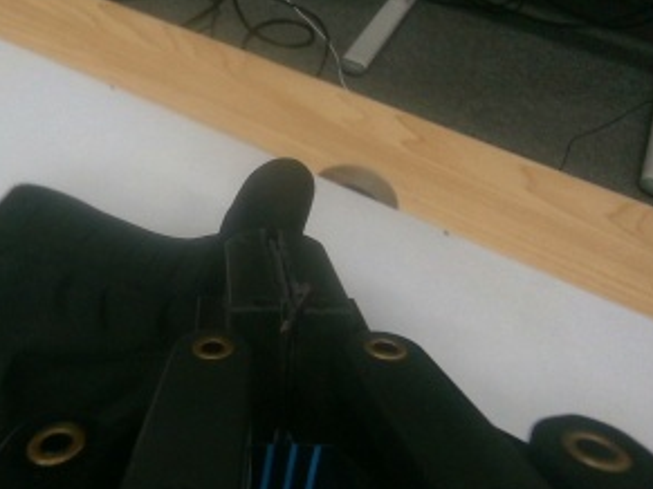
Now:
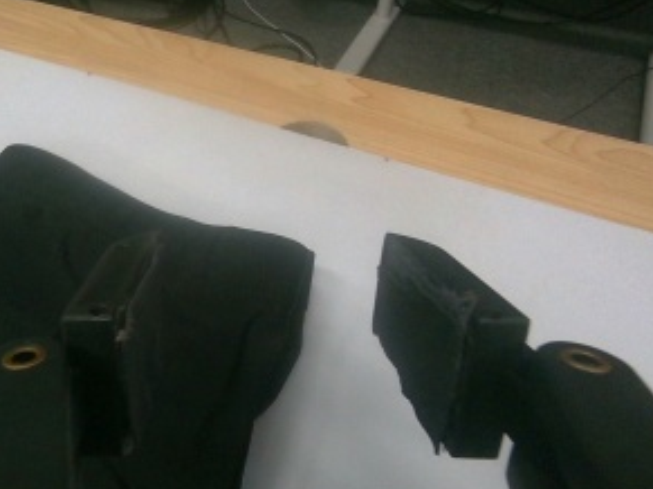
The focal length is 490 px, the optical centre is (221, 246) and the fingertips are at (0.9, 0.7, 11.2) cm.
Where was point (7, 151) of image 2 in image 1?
[15, 193]
